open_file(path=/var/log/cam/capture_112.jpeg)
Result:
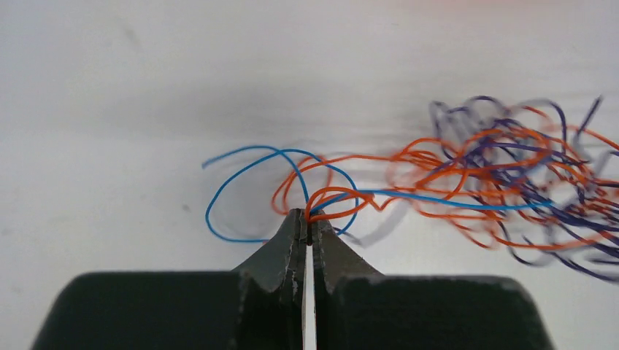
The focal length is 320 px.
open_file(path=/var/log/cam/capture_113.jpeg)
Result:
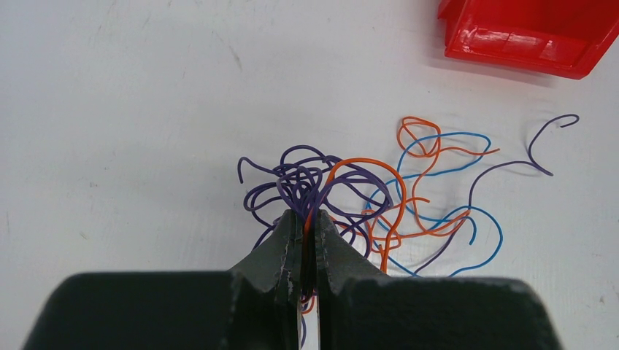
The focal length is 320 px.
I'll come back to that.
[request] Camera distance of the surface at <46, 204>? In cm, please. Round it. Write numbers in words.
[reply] Twenty-four centimetres
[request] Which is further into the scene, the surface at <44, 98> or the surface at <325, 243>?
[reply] The surface at <44, 98>
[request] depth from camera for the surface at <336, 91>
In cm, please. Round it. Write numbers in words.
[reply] Twenty-seven centimetres
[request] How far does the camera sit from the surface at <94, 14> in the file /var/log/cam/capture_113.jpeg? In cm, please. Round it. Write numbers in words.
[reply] Twenty-seven centimetres
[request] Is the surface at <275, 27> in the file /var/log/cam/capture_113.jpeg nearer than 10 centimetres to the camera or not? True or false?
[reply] False
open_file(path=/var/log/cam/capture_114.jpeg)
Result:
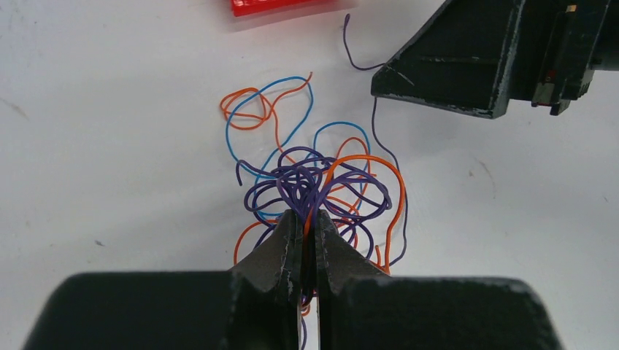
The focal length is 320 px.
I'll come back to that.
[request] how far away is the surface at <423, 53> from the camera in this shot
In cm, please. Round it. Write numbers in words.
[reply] Seventeen centimetres
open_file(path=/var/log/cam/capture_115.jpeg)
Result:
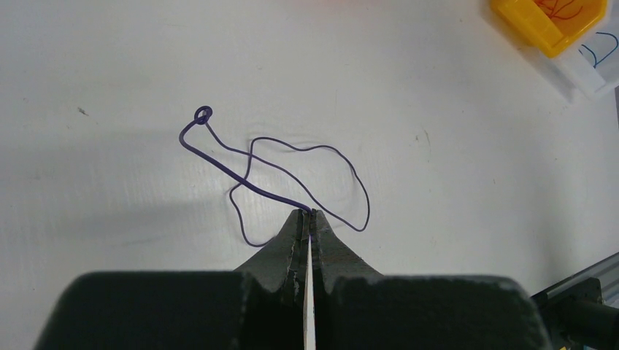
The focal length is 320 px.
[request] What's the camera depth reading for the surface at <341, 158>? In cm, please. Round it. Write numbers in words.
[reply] Thirty centimetres
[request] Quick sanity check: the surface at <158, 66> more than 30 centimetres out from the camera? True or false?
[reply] False
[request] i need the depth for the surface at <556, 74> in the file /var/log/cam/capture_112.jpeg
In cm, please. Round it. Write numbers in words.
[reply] Twenty centimetres
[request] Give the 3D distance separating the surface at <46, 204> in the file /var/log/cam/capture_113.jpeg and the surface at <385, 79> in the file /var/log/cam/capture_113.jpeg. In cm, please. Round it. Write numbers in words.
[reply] Twenty-nine centimetres
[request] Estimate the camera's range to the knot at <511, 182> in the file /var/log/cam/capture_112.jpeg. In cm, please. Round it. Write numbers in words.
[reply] Twenty-one centimetres
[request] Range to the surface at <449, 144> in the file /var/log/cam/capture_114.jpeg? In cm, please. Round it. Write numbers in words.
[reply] Twenty-eight centimetres
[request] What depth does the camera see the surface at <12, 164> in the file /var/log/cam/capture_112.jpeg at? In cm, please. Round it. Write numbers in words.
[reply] Twenty-one centimetres
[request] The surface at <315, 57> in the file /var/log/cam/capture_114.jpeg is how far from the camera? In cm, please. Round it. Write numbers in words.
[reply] Twenty-eight centimetres
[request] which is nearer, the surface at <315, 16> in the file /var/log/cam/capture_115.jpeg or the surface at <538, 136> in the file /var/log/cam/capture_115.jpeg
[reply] The surface at <315, 16> in the file /var/log/cam/capture_115.jpeg
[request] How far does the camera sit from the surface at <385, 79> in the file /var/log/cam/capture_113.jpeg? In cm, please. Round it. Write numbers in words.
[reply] Twenty-eight centimetres
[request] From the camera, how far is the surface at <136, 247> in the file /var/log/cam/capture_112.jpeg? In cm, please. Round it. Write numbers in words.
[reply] Twenty-one centimetres
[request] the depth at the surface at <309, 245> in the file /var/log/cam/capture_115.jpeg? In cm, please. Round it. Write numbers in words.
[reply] Ten centimetres
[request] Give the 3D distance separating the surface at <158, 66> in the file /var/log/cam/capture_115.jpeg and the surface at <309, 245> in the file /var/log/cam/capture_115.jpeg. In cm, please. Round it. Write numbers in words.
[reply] Twenty centimetres
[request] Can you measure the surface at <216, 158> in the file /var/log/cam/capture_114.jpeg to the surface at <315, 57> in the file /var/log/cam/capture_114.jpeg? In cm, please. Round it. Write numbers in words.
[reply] Twelve centimetres
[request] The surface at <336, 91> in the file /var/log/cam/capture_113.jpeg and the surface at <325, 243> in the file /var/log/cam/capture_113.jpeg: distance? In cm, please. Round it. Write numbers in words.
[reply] Twenty centimetres
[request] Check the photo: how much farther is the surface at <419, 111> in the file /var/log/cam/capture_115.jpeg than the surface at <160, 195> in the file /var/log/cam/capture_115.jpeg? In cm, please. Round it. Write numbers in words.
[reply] Twelve centimetres
